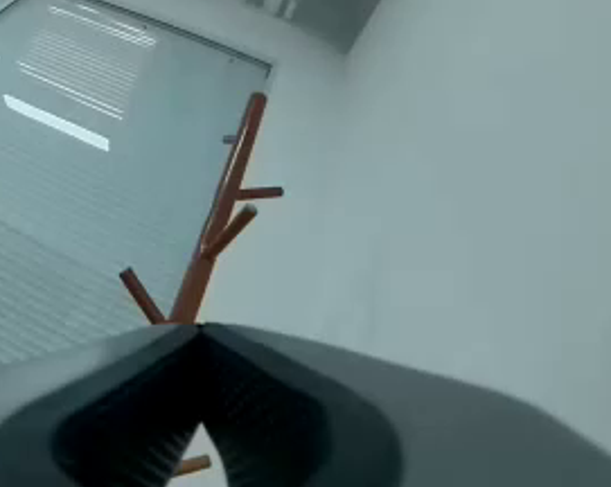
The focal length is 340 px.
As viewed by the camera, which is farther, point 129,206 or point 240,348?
point 129,206

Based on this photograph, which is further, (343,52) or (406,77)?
(343,52)

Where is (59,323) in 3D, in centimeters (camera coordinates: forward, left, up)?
(54.3, 44.6, -17.6)

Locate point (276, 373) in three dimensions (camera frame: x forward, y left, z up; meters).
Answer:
(0.080, 0.006, -0.030)

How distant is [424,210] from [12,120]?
91.2cm

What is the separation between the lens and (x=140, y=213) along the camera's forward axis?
678 millimetres

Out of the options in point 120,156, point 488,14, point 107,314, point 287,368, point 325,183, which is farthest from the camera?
point 325,183

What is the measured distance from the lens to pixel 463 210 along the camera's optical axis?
46.5 cm

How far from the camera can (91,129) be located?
26.67 inches

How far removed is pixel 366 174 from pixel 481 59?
0.315m

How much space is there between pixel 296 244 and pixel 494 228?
1.498 ft

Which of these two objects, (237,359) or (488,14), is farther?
(488,14)

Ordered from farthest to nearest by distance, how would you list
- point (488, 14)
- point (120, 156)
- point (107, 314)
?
point (120, 156), point (107, 314), point (488, 14)

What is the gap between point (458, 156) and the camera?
490mm

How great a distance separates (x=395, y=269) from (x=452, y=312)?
0.131 m

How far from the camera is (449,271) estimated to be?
46.1 centimetres

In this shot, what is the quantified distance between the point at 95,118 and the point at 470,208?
31.82 inches

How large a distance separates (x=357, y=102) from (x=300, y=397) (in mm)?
912

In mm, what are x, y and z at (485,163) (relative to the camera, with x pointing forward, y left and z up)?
(444, -242, 95)

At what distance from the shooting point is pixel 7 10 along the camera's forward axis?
63.7 cm

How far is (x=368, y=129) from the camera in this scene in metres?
0.780

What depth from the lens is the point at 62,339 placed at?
0.539 metres

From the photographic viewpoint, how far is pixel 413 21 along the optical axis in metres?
0.711
